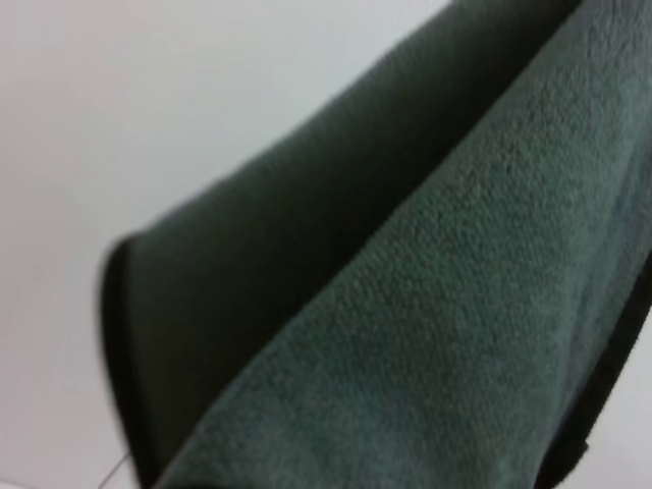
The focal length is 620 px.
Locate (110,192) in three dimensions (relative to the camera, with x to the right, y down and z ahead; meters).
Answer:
(-0.141, -0.037, 0.422)

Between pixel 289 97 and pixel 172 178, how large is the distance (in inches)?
4.09

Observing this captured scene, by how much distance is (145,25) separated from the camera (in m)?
0.40

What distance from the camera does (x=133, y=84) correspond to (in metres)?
0.41

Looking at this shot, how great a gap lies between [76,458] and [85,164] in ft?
0.74

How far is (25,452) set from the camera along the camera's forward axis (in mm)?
448

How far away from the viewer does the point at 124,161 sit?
1.378ft

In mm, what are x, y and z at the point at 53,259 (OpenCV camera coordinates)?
(-176, 8, 414)

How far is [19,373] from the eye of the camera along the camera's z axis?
0.43m

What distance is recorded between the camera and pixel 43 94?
15.16 inches

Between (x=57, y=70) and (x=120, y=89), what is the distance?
1.50 inches

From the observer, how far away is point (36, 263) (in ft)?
1.34

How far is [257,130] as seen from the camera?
17.89 inches

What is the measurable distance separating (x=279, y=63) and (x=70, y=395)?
0.28m

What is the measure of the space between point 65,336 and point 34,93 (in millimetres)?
166

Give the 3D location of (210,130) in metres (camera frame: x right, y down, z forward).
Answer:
(-0.077, -0.083, 0.442)

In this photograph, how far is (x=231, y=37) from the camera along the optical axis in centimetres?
43.0
